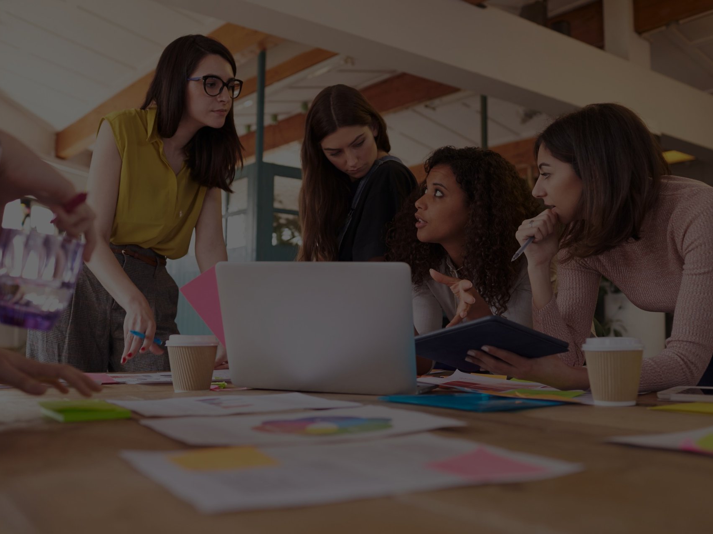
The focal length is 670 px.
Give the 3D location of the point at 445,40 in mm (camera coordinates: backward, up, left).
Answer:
(-3763, 1270, -501)

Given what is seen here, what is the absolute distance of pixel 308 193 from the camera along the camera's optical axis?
2160mm

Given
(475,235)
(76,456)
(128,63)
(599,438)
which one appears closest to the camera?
(76,456)

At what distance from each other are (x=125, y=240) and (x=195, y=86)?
0.44m

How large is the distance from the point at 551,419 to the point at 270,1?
106 inches

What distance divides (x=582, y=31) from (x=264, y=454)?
16.9 ft

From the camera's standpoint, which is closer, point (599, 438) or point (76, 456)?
point (76, 456)

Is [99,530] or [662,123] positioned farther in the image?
[662,123]

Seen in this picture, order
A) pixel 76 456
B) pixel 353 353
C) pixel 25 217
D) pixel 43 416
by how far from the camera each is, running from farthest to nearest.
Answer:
1. pixel 25 217
2. pixel 353 353
3. pixel 43 416
4. pixel 76 456

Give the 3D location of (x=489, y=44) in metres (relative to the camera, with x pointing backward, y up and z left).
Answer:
(-3.98, 1.32, -0.79)

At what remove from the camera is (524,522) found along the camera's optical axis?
0.36 metres

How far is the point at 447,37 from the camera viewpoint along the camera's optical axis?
12.4 feet

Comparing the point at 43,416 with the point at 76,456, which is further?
the point at 43,416

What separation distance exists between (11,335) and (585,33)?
5.97 m

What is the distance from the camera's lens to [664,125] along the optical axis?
16.5 feet

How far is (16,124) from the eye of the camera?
637 centimetres

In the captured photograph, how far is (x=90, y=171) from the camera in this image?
5.40ft

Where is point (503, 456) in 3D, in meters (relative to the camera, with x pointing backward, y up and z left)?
(-0.52, -0.15, -0.11)

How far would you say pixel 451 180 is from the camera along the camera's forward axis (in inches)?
78.5

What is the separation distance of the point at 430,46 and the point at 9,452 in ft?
11.4

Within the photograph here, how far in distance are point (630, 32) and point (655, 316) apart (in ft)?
8.73

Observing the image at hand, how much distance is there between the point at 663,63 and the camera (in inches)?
215

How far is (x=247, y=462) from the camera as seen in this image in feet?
1.58
